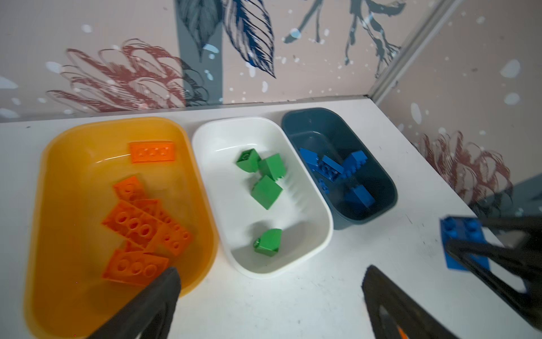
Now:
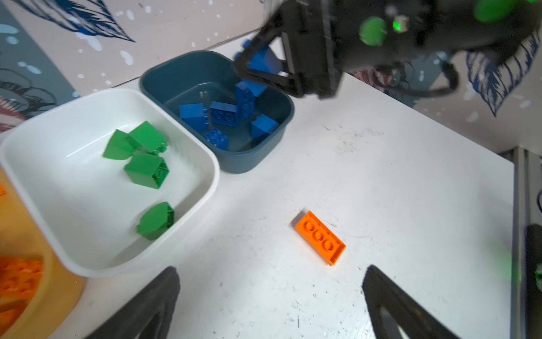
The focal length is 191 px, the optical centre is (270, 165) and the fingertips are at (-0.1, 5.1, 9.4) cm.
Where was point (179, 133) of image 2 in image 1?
[302, 175]
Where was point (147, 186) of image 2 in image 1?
[260, 203]
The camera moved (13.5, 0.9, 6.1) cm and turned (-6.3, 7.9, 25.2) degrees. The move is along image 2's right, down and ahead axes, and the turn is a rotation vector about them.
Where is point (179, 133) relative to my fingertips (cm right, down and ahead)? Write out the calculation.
In image 1: (302, 175)
Lens distortion: small
Corrected for the turn = (302, 175) rotated by (6.3, -7.9, -25.2) degrees = (273, 146)
Disparity in x = 273 − 179 = 94 px
Pixels from centre = 273 − 270 = 3 px
Depth = (focal length × move right − pixels from centre × move ahead) ÷ disparity = (191 × 13.5 − 3 × 6.1) ÷ 94 = (2578.5 − 18.3) ÷ 94 = 2560.2 ÷ 94 = 27.2 cm
Right of the camera ≈ -12.8 cm
Down from the camera ≈ -4.2 cm
Offset = (right, down, depth) − fingertips = (-12.8, -4.2, 27.2) − (-0.1, 5.1, 9.4) = (-12.7, -9.3, 17.8) cm
Between the fingers? no
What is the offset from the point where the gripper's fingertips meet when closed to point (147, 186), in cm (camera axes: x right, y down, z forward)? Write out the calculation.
In image 1: (260, 203)
Lens distortion: small
Corrected for the turn = (260, 203) rotated by (6.3, -7.9, -25.2) degrees = (247, 189)
Disparity in x = 247 − 147 = 100 px
Pixels from centre = 247 − 270 = -23 px
Depth = (focal length × move right − pixels from centre × move ahead) ÷ disparity = (191 × 13.5 − (-23) × 6.1) ÷ 100 = (2578.5 − (-140.3)) ÷ 100 = 2718.8 ÷ 100 = 27.2 cm
Right of the camera ≈ -17.5 cm
Down from the camera ≈ 2.8 cm
Offset = (right, down, depth) − fingertips = (-17.5, 2.8, 27.2) − (-0.1, 5.1, 9.4) = (-17.4, -2.3, 17.8) cm
Between the fingers? no
